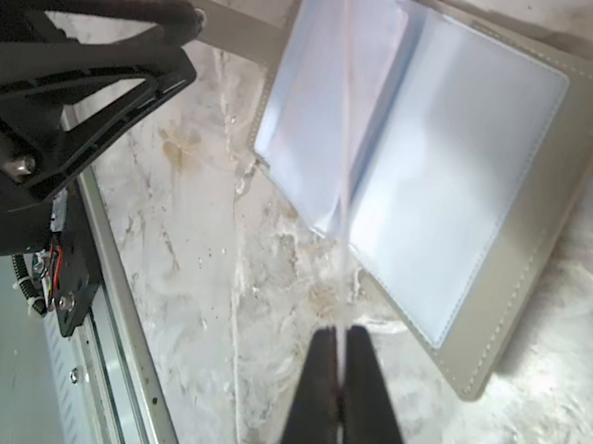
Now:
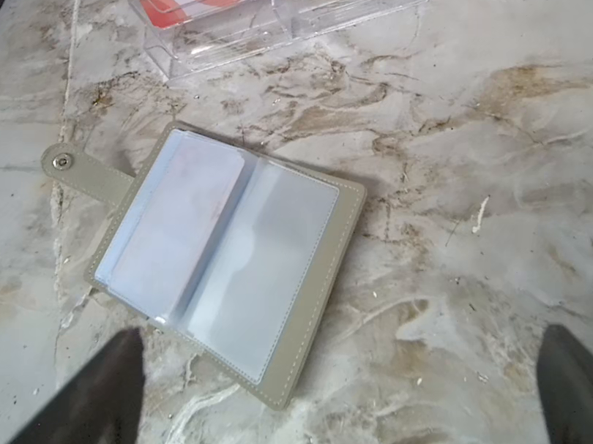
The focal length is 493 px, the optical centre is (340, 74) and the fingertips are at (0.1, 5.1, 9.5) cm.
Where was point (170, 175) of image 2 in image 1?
[318, 32]
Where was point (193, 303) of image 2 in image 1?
[353, 210]
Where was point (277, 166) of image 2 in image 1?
[458, 25]
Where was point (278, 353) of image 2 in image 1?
[467, 314]
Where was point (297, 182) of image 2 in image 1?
[491, 55]
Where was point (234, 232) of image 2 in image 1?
[399, 123]
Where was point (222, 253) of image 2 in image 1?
[384, 151]
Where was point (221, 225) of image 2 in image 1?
[382, 110]
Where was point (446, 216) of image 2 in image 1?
out of view
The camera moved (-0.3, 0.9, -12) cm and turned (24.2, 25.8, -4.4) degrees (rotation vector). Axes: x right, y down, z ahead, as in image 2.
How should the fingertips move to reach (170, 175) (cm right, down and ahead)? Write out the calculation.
Match in image 1: (318, 32)
Lens distortion: small
Without the rotation = (318, 32) rotated by (-24.2, -25.8, 4.4) degrees = (56, 248)
Shift in x = 56 - 170 = -114 px
Pixels from centre = 56 - 340 = -284 px
Depth = (focal length * move right - pixels from centre * move ahead) / shift = (493 * (-0.3) - (-284) * (-12)) / (-114) = (-147.9 - 3408) / (-114) = -3555.9 / (-114) = 31.2 cm
Right of the camera: about -10.7 cm
Down from the camera: about 6.0 cm
From the fingertips = (right, down, depth) - fingertips = (-10.7, 6.0, 31.2) - (0.1, 5.1, 9.5) = (-10.8, 0.9, 21.7) cm
Is that point where the fingertips would close? no
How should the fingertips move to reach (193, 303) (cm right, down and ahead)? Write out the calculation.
Match in image 1: (353, 210)
Lens distortion: small
Without the rotation = (353, 210) rotated by (-24.2, -25.8, 4.4) degrees = (57, 513)
Shift in y = 513 - 303 = 210 px
Pixels from centre = 513 - 74 = 439 px
Depth = (focal length * move down - pixels from centre * move ahead) / shift = (493 * 0.9 - 439 * (-12)) / 210 = (443.7 - (-5268)) / 210 = 5711.7 / 210 = 27.2 cm
Right of the camera: about -8.1 cm
Down from the camera: about 11.8 cm
From the fingertips = (right, down, depth) - fingertips = (-8.1, 11.8, 27.2) - (0.1, 5.1, 9.5) = (-8.2, 6.7, 17.7) cm
Is that point where the fingertips would close? no
